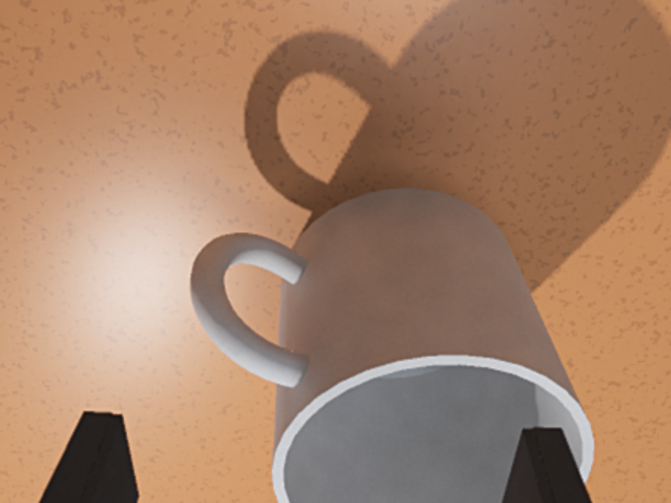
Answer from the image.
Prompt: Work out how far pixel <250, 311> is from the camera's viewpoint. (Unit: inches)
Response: 10.7

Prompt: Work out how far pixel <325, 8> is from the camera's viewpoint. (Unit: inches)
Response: 8.2

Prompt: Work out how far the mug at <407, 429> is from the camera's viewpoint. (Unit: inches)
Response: 10.4

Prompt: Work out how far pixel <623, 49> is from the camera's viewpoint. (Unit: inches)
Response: 8.6

